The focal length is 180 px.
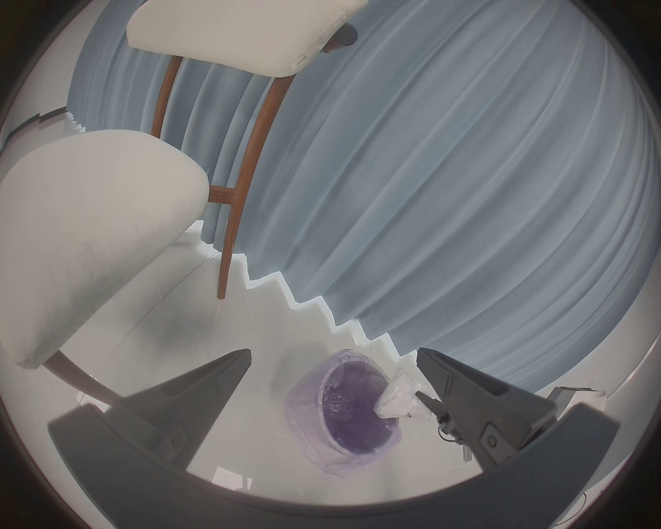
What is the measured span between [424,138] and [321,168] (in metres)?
0.266

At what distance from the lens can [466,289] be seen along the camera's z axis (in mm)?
576

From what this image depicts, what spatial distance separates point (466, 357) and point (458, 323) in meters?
0.391

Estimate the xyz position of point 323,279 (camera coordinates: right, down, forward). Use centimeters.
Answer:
(-2.5, 5.0, 62.4)

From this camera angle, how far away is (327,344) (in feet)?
2.159

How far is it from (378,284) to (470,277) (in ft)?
1.228

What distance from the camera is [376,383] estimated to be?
393 millimetres

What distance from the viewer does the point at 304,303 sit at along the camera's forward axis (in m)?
0.734

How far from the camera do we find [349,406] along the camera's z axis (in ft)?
1.329

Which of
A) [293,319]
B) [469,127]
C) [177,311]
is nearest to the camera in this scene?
[469,127]

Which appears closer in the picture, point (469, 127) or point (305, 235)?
point (469, 127)

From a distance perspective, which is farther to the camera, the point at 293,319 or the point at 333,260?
the point at 293,319

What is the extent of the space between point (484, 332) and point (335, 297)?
2.302 ft

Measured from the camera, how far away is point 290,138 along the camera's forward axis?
436 millimetres

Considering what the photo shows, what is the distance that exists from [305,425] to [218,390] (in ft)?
1.159

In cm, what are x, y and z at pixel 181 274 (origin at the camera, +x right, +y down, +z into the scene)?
(-51.3, 3.1, 50.4)

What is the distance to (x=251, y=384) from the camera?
423 mm

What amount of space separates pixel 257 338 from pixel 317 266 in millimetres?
312

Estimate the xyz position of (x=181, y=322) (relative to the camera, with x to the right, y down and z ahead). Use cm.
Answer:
(-44.0, 16.9, 41.7)

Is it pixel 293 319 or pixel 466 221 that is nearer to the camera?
pixel 466 221

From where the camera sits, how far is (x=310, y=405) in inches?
11.50

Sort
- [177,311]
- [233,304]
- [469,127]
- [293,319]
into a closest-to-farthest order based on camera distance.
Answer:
[469,127]
[177,311]
[233,304]
[293,319]

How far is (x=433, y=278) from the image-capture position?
1.777ft
